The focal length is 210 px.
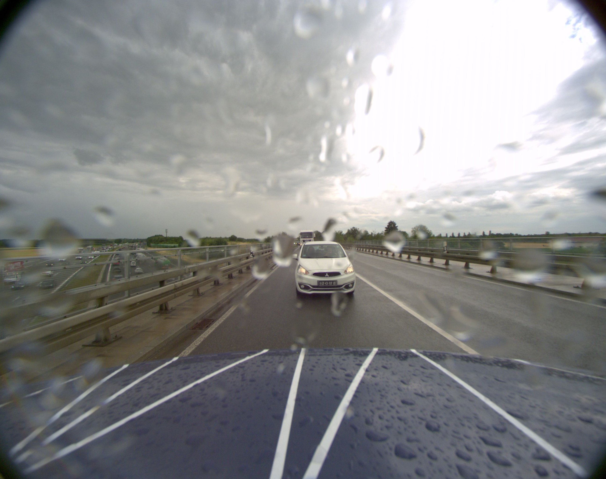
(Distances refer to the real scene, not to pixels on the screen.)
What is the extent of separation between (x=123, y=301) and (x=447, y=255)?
485 inches

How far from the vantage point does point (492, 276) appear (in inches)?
322

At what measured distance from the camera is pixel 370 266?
12612mm

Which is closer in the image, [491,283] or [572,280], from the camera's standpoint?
[572,280]

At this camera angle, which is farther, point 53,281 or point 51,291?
point 51,291

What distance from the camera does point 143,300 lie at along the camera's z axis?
520 cm

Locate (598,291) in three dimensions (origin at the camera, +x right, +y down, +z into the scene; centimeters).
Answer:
(779, 131, 564)

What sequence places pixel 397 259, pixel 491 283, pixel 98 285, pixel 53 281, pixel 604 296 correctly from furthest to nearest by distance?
pixel 98 285 → pixel 397 259 → pixel 491 283 → pixel 604 296 → pixel 53 281

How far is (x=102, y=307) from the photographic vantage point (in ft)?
10.0

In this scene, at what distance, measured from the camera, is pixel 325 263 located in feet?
20.5

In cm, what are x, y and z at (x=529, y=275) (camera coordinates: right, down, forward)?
(695, 103, 657)

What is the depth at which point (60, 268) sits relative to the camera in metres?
3.47

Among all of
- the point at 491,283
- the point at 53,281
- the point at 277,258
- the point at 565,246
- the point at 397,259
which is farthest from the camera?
the point at 277,258

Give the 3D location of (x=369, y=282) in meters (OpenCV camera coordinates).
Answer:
(2.49, 1.53, 8.09)

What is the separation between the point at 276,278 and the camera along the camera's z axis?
938cm

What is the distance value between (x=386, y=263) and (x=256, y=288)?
9.36 m

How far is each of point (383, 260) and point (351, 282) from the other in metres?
11.0

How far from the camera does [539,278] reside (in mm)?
7443

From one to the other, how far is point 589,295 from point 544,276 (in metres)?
0.89

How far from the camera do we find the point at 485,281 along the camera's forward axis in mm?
7454

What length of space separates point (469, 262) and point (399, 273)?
279cm

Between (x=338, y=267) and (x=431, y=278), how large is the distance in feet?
15.2

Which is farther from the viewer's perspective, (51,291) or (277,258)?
(51,291)
